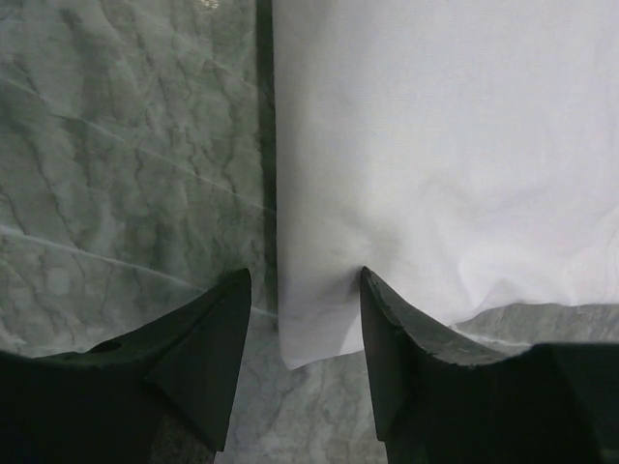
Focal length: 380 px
Robot, is the white cloth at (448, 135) under 4 centimetres from your finger tips?
(a) Yes
(b) No
b
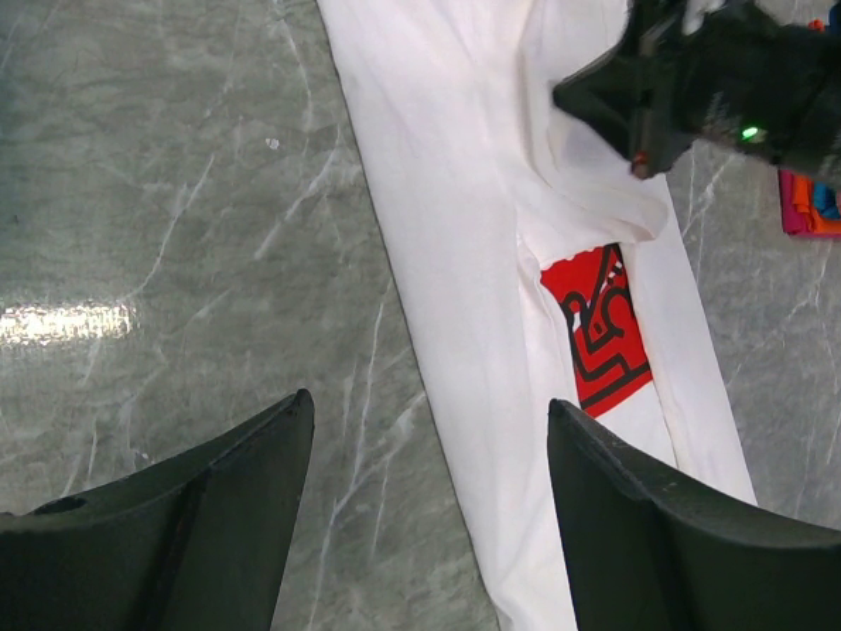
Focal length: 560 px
Robot, is the white cloth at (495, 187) under 12 centimetres from your finger tips?
(a) No
(b) Yes
a
